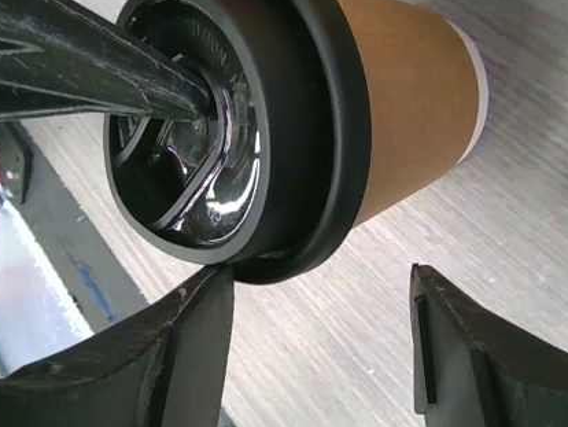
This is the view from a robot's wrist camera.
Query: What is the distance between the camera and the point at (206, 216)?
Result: 13.4 centimetres.
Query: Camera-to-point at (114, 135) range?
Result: 15.0 centimetres.
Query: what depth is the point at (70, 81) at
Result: 12.6 centimetres.
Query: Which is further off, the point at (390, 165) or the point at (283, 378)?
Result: The point at (283, 378).
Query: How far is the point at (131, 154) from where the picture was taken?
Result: 14.6 centimetres.
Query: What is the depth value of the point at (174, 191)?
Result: 14.6 centimetres.
